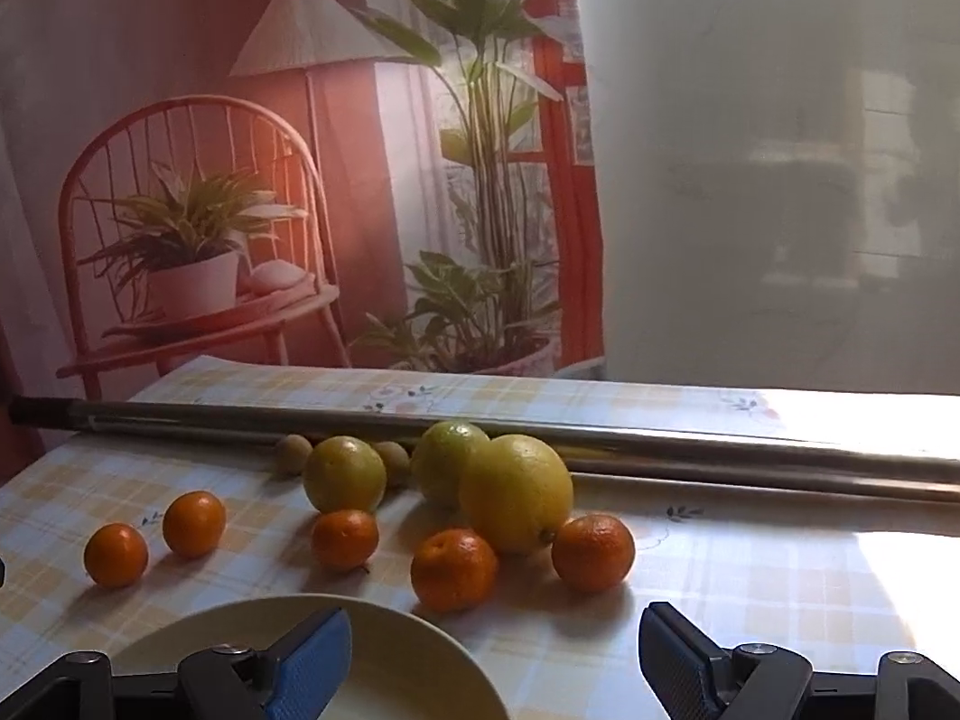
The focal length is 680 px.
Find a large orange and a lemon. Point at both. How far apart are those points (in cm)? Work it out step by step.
Large orange: pixel (453, 569), depth ≈ 28.8 cm
Lemon: pixel (514, 483), depth ≈ 31.0 cm
Difference across the image ≈ 4.5 cm
Depth difference = 31.0 - 28.8 = 2.2 cm
Total distance = √(difference across the image² + depth difference²) = √(4.5² + 2.2²) = 5.0 cm
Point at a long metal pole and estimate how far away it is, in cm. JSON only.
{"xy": [724, 459], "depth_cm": 35.1}
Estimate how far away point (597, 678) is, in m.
0.258
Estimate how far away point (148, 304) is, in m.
0.892
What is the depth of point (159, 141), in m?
0.800
